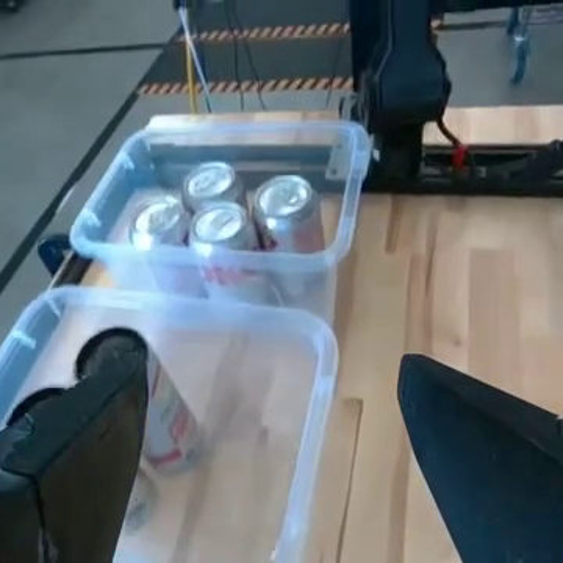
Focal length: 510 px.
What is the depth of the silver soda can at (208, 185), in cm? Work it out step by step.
Actual size ~ 5.9 cm
Edge pixels: (182, 189), (240, 182)
Size in pixels = sqrt((240 - 182)**2 + (189 - 182)**2) = 58 px
Depth = focal length * actual size / size in pixels = 510 * 5.9 / 58 = 51.9 cm
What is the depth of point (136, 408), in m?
0.095
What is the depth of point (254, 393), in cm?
49.1
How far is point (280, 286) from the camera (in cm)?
44.3
